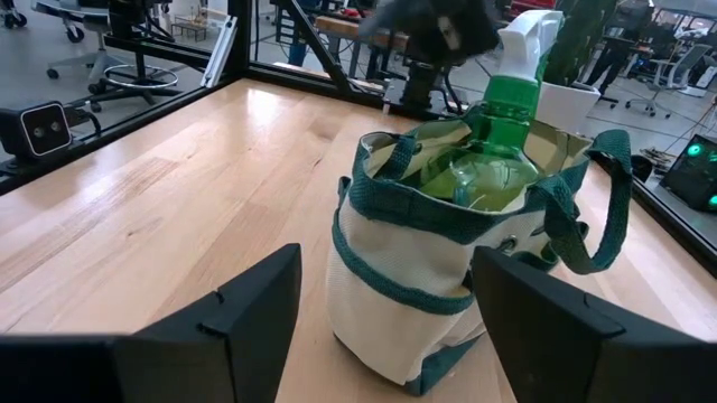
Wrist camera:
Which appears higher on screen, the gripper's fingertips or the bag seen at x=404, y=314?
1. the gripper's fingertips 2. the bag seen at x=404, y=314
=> 1.
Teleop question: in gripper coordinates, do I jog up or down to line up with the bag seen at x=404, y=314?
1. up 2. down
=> 2.
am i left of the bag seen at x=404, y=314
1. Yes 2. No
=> 1.
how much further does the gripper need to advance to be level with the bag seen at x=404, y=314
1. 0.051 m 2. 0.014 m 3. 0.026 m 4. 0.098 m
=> 1.
